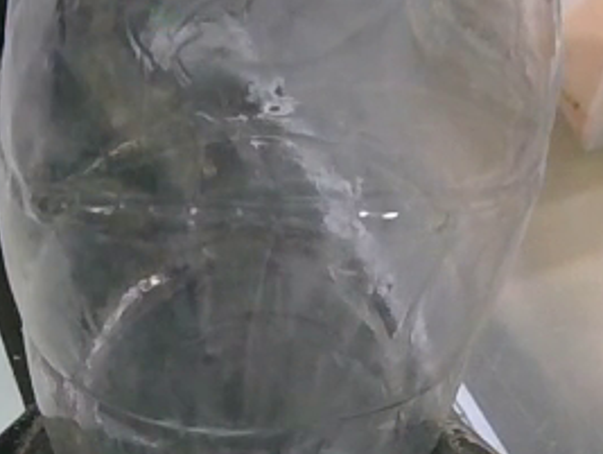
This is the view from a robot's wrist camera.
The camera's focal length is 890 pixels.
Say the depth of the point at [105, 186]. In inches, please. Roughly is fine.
4
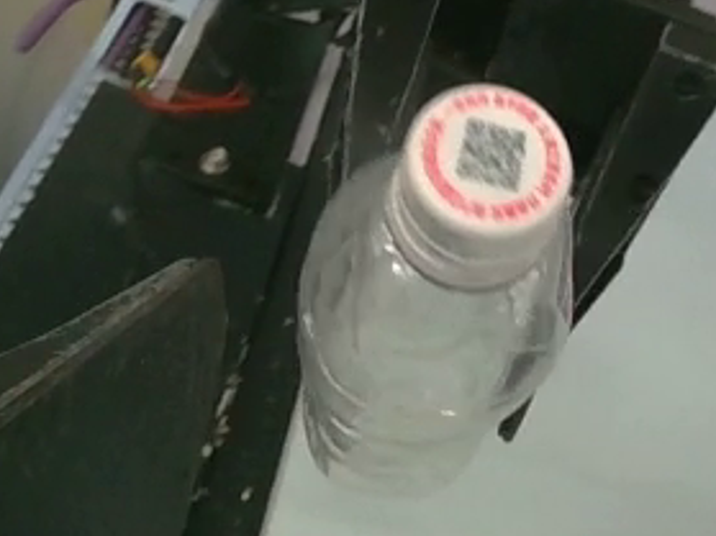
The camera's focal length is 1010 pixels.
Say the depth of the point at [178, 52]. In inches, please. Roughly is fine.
23
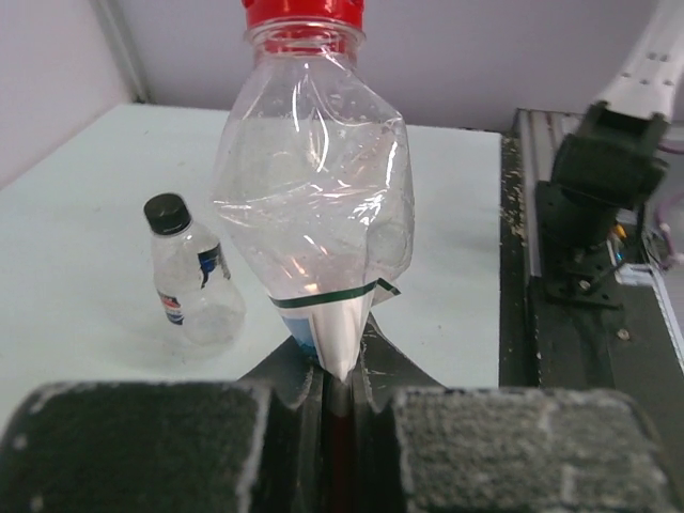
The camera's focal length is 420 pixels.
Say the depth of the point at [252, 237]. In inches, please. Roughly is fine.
4
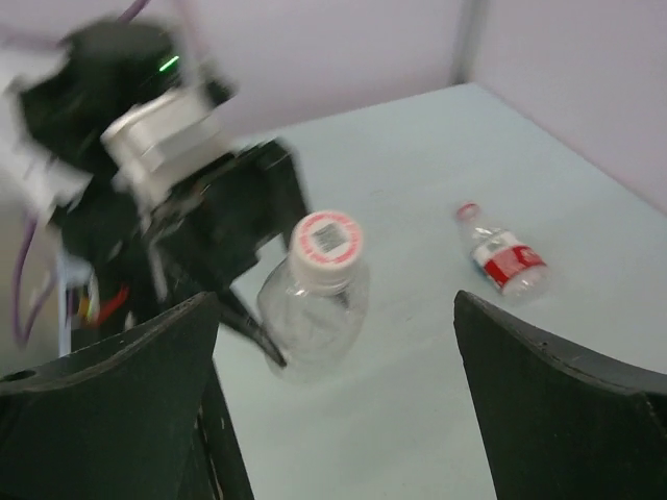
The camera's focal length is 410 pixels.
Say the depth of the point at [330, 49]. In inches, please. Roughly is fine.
31
